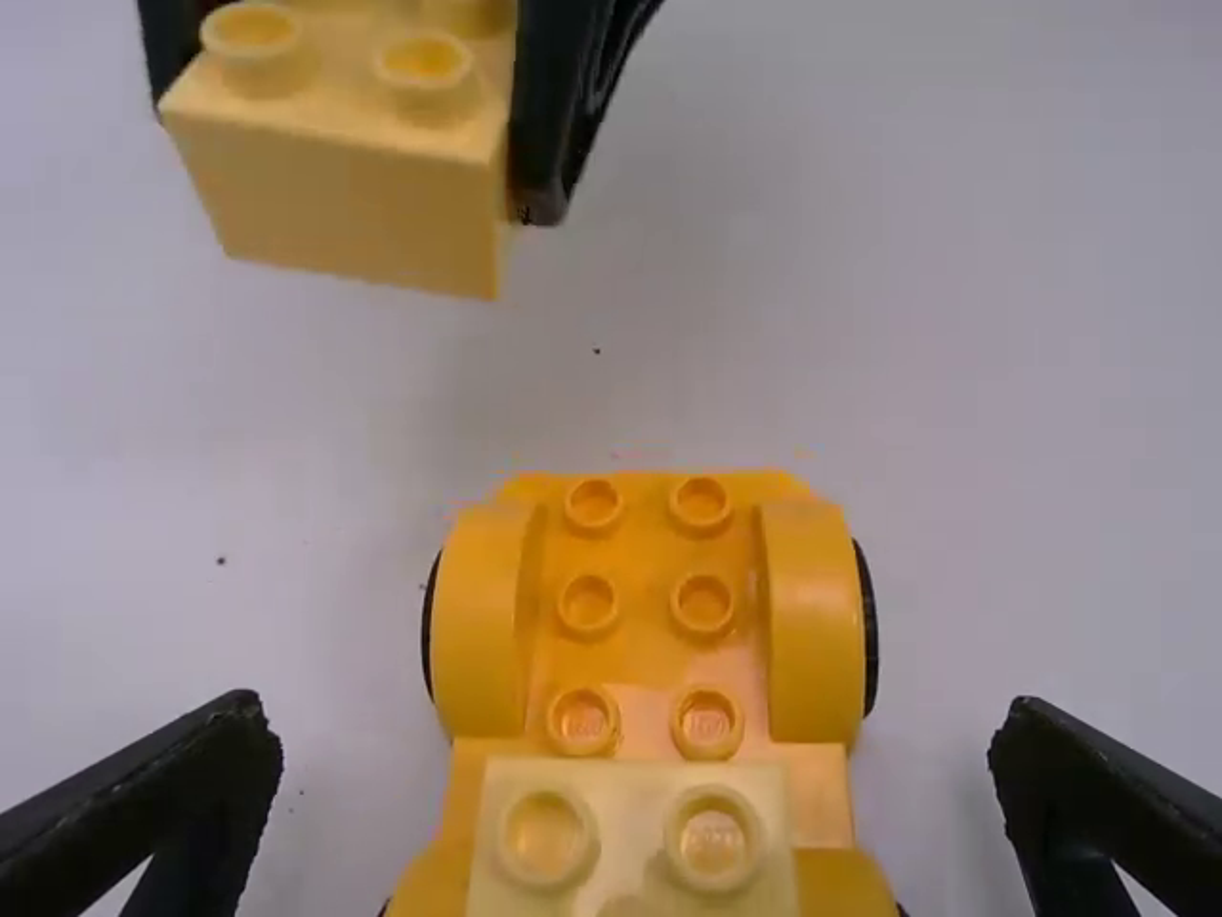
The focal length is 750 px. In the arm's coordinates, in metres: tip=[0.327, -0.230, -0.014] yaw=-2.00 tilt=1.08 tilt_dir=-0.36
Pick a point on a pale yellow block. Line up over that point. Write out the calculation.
Pale yellow block: at (629, 841)
Spot straight below the gripper: (631, 736)
Error right in the image ≈ 0.002 m
Error up in the image ≈ -0.016 m
Image right, in the arm's axes = (cos(yaw), sin(yaw)) = (cos(-2.00), sin(-2.00)) = (-0.416, -0.909)
Image up, in the arm's axes = (-sin(yaw), cos(yaw)) = (0.909, -0.416)
Move = error right × image right + error up × image up = 0.002 × (-0.416, -0.909) + (-0.016) × (0.909, -0.416) = (-0.015, 0.005) m
New position = tip + move = (0.327, -0.230) + (-0.015, 0.005) = (0.312, -0.225) m
Length of the move = √((-0.015)² + 0.005²) = 0.016 m
Already lined up (within 0.02 m)? 0.016 < 0.02, so yes
